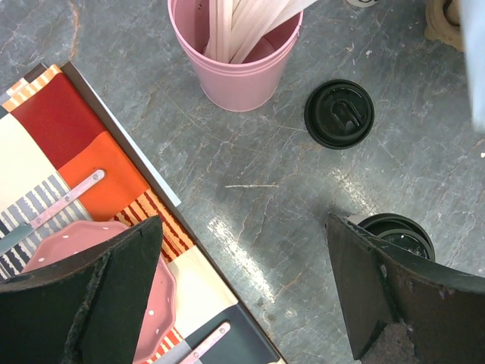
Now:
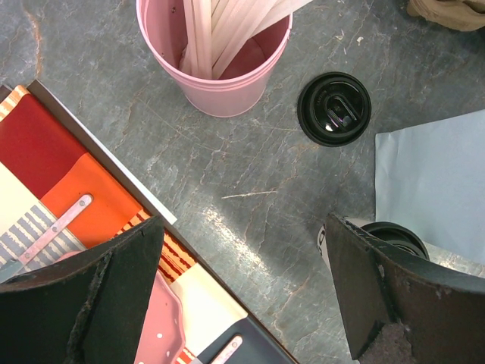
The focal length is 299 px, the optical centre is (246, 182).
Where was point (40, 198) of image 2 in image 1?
[58, 169]
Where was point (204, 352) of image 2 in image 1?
[192, 335]
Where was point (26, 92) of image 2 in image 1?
[60, 71]
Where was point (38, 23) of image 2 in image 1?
[78, 12]
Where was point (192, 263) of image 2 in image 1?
[190, 245]
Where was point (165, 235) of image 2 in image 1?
[168, 216]
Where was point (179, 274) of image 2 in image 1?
[177, 254]
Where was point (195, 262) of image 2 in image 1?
[193, 244]
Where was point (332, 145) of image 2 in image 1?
[334, 147]
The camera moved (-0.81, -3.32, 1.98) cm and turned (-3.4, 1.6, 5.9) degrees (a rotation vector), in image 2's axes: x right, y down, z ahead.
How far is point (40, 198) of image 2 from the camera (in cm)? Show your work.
Same point in image 1: (58, 169)
Lens distortion: small
Corrected for the turn = (58, 169) rotated by (3.4, -1.6, -5.9) degrees = (44, 171)
Shift in y = 171 - 198 = -27 px
Pixels from centre = 171 - 182 = -11 px
Depth = (focal length × move down - pixels from centre × move ahead) / shift = (299 × (-3.32) - (-11) × 1.98) / (-27) = (-992.68 - (-21.78)) / (-27) = -970.9 / (-27) = 36.0 cm
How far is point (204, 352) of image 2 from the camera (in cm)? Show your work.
Same point in image 1: (192, 335)
Lens distortion: small
Corrected for the turn = (192, 335) rotated by (3.4, -1.6, -5.9) degrees = (200, 319)
Shift in y = 319 - 352 = -33 px
Pixels from centre = 319 - 182 = 137 px
Depth = (focal length × move down - pixels from centre × move ahead) / shift = (299 × (-3.32) - 137 × 1.98) / (-33) = (-992.68 - 271.26) / (-33) = -1263.94 / (-33) = 38.3 cm
